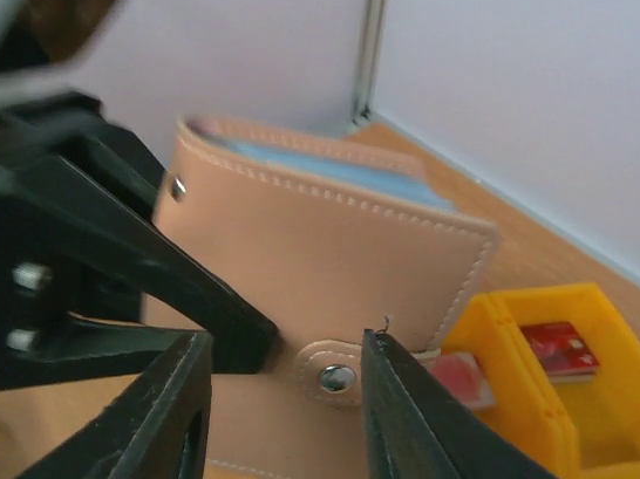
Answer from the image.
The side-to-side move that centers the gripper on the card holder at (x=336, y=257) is 12mm to the right.
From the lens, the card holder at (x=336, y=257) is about 113mm away.
